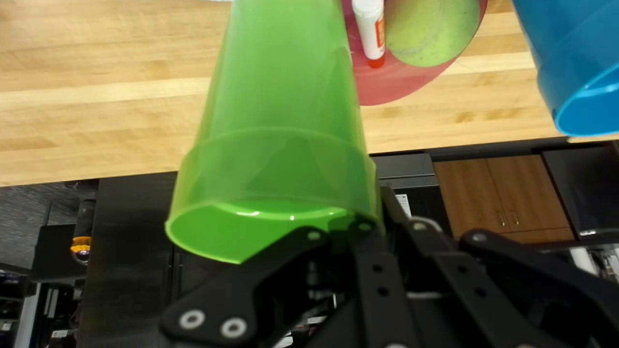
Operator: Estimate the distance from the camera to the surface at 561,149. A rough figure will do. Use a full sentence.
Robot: Along the camera's viewing axis, the surface at 561,149 is 8 ft out.
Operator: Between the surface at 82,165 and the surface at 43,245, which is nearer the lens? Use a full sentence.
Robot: Comparing the surface at 43,245 and the surface at 82,165, the smaller distance from the camera belongs to the surface at 82,165.
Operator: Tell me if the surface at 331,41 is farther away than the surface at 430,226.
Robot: Yes.
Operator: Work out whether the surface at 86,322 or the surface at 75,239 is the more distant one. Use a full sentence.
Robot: Of the surface at 86,322 and the surface at 75,239, the camera is farther from the surface at 75,239.
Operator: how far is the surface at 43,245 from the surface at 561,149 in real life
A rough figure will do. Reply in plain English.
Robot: Straight-line distance, the surface at 561,149 to the surface at 43,245: 14 ft.
